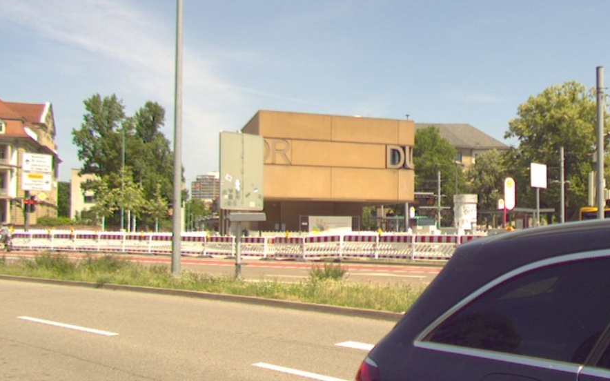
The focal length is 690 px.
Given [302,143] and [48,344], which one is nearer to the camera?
[48,344]

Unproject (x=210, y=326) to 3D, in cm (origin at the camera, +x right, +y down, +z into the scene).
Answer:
(-132, 188, 1011)

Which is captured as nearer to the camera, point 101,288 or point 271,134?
point 101,288

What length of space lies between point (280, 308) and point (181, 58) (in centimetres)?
784

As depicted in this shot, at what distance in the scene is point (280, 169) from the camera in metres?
38.6

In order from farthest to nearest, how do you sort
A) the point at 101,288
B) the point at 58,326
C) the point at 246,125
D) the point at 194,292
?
the point at 246,125 → the point at 101,288 → the point at 194,292 → the point at 58,326

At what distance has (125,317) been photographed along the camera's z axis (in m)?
11.5

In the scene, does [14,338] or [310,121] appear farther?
[310,121]

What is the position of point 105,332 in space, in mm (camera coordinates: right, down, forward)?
(-2690, 1890, 9979)

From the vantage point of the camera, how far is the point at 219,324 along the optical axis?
10158 mm

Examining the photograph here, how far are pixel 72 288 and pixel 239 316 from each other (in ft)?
25.2

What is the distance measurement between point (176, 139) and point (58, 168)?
3518 centimetres

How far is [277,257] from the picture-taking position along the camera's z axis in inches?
1248

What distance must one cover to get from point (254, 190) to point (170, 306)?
3.59 meters

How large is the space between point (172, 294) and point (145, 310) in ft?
5.98

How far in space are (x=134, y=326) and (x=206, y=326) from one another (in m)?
1.06

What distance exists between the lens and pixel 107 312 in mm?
12244

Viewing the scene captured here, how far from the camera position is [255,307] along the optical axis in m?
11.9

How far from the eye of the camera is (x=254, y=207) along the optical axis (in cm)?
1551

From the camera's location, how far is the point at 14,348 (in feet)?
29.1

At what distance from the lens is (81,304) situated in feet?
44.6

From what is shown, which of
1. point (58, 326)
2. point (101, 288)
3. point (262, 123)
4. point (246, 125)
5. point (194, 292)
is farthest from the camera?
point (246, 125)

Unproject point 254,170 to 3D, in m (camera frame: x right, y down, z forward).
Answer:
(-1.06, -0.43, 15.51)
